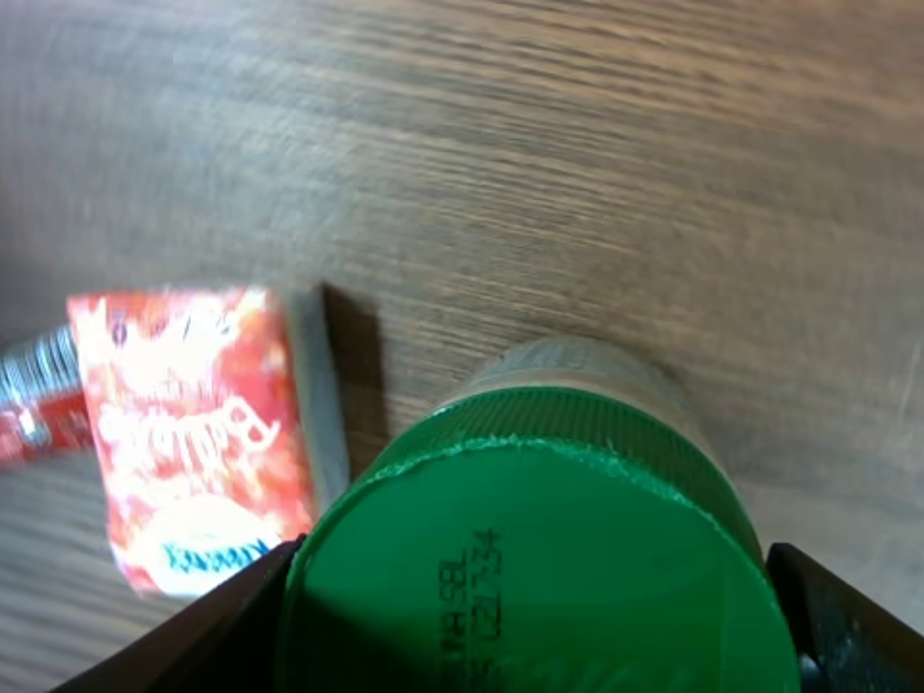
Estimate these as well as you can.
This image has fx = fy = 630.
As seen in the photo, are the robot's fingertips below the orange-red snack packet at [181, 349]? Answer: yes
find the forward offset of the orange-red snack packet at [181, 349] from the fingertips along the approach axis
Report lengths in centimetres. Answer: 5.1
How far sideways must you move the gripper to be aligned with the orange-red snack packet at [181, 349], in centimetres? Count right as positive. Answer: -7.8
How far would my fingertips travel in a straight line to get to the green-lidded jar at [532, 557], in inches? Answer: 0.9
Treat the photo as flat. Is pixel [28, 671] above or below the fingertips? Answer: below
